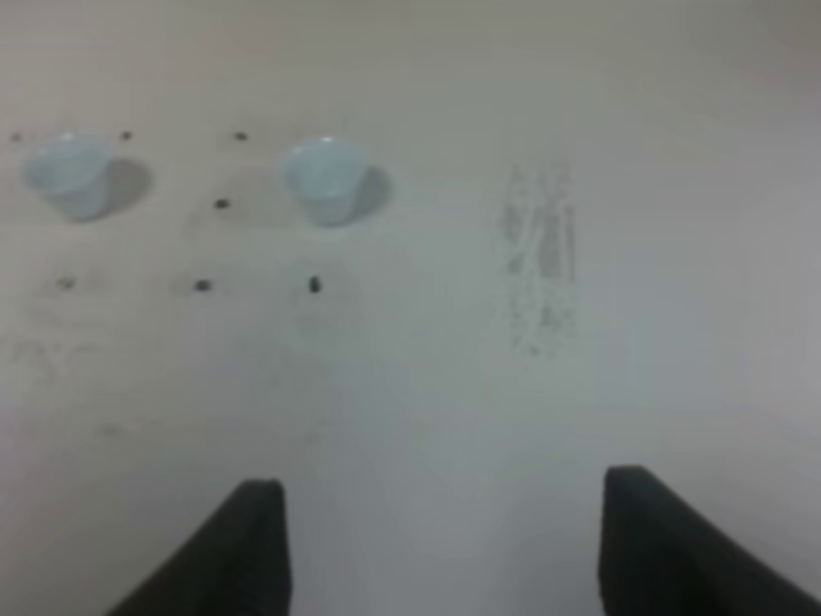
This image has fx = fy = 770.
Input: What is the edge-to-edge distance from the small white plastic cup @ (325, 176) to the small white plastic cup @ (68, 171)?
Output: 11.2 centimeters
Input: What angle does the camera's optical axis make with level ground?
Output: 51°
